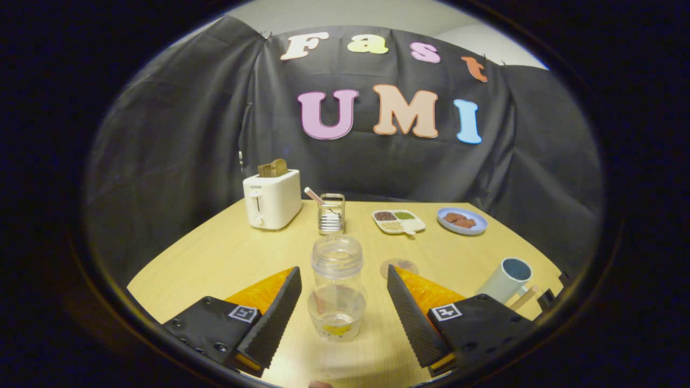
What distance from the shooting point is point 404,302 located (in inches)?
3.71

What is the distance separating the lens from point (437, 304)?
0.257 ft

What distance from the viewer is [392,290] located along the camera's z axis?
125 millimetres

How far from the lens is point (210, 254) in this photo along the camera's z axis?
1.049 feet

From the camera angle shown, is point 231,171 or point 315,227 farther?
point 231,171

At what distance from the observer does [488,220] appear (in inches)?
22.79

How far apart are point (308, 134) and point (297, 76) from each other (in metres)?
0.40

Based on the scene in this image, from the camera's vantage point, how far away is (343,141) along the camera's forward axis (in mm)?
787

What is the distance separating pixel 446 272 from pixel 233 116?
1.10 meters

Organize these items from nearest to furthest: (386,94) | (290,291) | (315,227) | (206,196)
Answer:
(290,291) → (315,227) → (206,196) → (386,94)

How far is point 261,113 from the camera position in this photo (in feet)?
2.38

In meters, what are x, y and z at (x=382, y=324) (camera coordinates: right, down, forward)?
(0.051, 0.224, 0.211)

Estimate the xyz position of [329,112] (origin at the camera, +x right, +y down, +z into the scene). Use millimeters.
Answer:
(-101, -480, 743)

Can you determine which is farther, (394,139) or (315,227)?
(394,139)

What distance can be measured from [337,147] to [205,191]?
0.66 meters

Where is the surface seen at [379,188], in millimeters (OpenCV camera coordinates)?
(145, -70, 860)

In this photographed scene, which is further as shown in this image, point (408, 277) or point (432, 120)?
point (432, 120)

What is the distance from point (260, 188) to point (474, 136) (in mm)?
1088

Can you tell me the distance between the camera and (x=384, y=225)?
0.51m

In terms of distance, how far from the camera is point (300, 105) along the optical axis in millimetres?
725

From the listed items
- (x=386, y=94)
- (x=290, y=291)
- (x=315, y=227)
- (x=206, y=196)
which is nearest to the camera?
(x=290, y=291)

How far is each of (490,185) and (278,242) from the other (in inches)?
47.86

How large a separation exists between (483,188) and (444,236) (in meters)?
0.72
